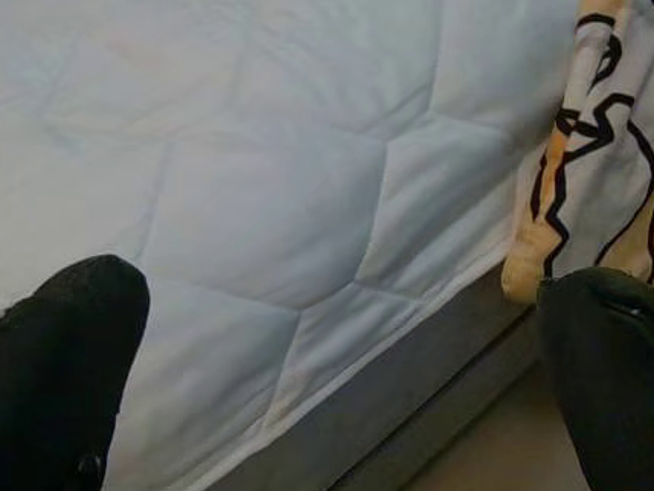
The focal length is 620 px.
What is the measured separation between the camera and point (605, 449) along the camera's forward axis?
0.081 meters

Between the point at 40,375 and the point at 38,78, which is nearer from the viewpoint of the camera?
the point at 40,375

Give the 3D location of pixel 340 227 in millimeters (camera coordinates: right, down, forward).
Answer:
(7, -9, 344)

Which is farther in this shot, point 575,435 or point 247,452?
point 247,452

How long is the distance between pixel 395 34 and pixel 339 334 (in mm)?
183

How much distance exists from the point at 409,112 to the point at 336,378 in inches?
6.37

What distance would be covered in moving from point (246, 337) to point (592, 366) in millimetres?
256

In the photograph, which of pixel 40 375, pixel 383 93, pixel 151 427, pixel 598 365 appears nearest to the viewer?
pixel 40 375

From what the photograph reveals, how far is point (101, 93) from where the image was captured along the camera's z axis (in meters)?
0.377

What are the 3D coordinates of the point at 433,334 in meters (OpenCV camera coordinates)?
(0.072, 0.061, 0.431)

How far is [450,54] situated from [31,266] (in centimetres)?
26.7

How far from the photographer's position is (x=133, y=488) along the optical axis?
0.318 metres

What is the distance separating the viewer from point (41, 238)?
329 mm

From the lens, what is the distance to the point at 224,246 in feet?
1.075

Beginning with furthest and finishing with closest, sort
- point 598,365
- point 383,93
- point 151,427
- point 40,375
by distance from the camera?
point 383,93 → point 151,427 → point 598,365 → point 40,375

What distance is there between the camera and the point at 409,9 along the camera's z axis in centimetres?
38.3

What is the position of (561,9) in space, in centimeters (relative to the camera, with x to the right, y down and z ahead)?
(13.9, -14.0, 37.7)

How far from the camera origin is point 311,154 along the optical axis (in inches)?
13.66

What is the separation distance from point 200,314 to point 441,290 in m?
0.153

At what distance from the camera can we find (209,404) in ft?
1.070

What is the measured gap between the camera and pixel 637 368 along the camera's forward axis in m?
0.078

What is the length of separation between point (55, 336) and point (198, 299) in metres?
0.253

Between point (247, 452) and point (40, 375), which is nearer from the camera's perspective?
point (40, 375)
